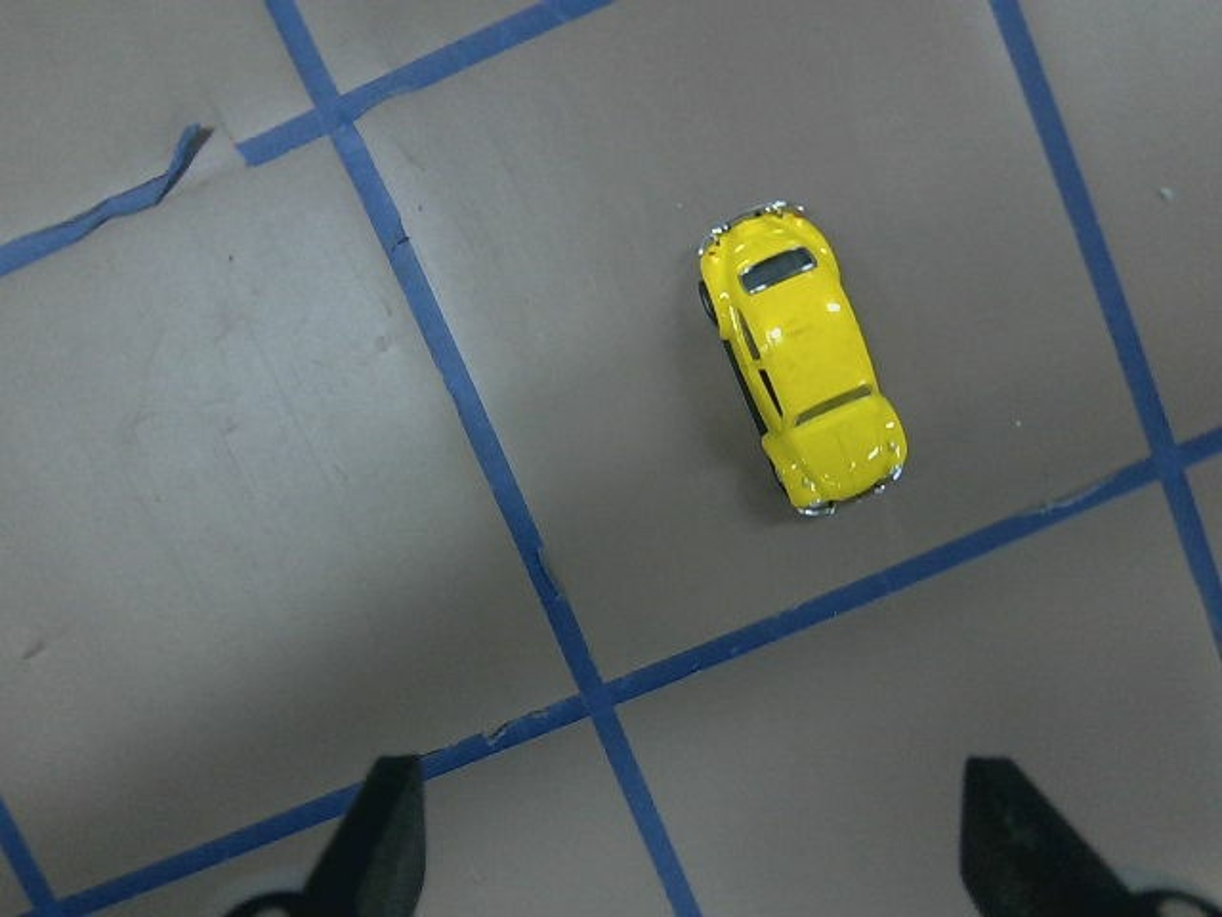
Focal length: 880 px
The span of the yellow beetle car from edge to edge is 4 cm.
